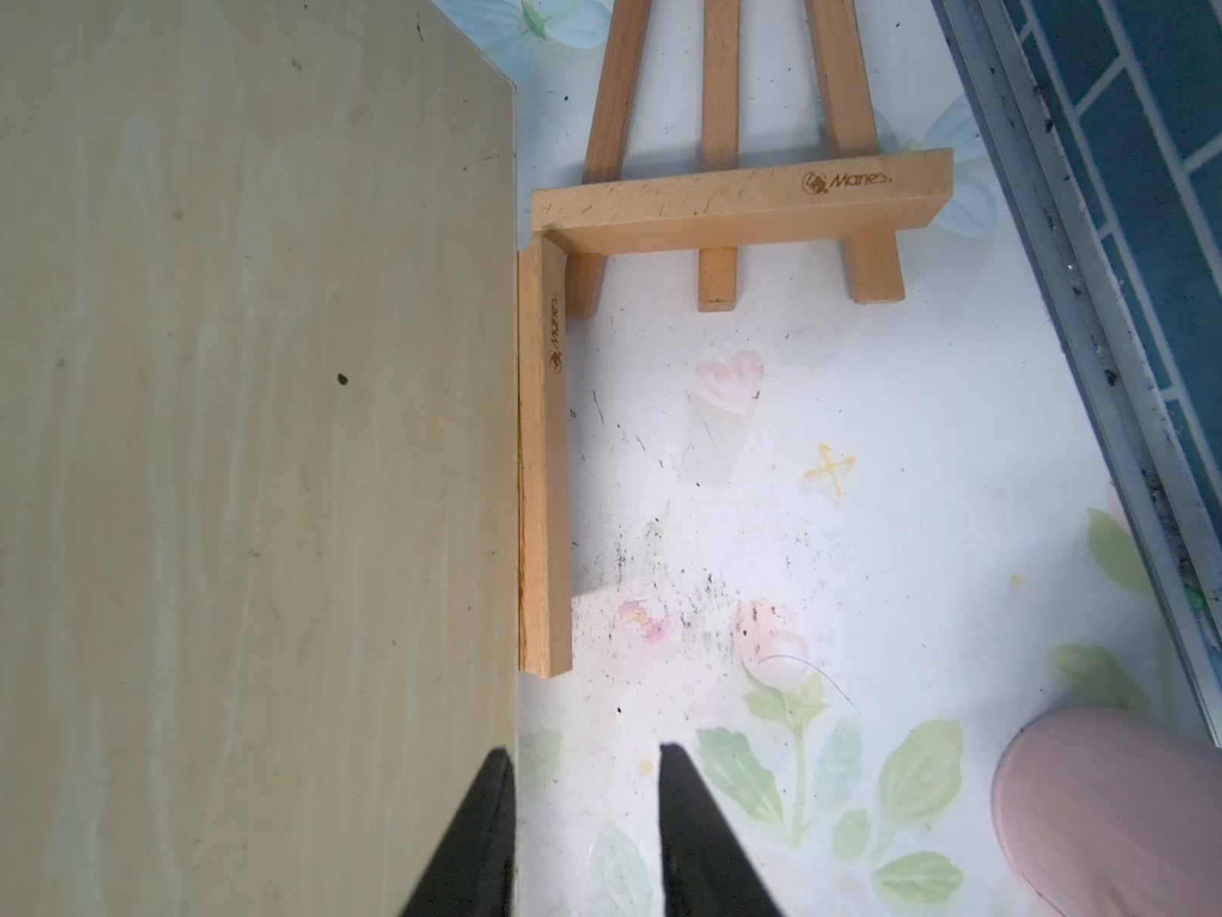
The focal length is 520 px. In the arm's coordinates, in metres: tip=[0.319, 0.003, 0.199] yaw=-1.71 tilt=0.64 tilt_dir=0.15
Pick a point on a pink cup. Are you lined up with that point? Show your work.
Pink cup: at (1142, 810)
Where the gripper would land if lowered vertically: (645, 625)
Offset right in the picture: about 0.179 m
Offset up in the picture: about -0.048 m
Picture right, in the arm's axes = (cos(yaw), sin(yaw)) = (cos(-1.71), sin(-1.71)) = (-0.139, -0.990)
Picture up, in the arm's axes = (-sin(yaw), cos(yaw)) = (0.990, -0.139)
Move = offset right * picture right + offset up * picture up = 0.179 * (-0.139, -0.990) + (-0.048) * (0.990, -0.139) = (-0.072, -0.171) m
New position = tip + move = (0.319, 0.003) + (-0.072, -0.171) = (0.247, -0.168) m
Distance to move = sqrt((-0.072)^2 + (-0.171)^2) = 0.186 m
Lined up (within 0.02 m)? 0.186 >= 0.02, so no
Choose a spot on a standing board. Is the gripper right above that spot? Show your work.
Standing board: at (151, 396)
Where the gripper would land if lowered vertically: (645, 625)
Offset right in the picture: about -0.114 m
Offset up in the picture: about 0.074 m
Picture right, in the arm's axes = (cos(yaw), sin(yaw)) = (cos(-1.71), sin(-1.71)) = (-0.139, -0.990)
Picture up, in the arm's axes = (-sin(yaw), cos(yaw)) = (0.990, -0.139)
Move = offset right * picture right + offset up * picture up = -0.114 * (-0.139, -0.990) + 0.074 * (0.990, -0.139) = (0.089, 0.103) m
New position = tip + move = (0.319, 0.003) + (0.089, 0.103) = (0.408, 0.106) m
Distance to move = sqrt(0.089^2 + 0.103^2) = 0.136 m
Lined up (within 0.02 m)? 0.136 >= 0.02, so no
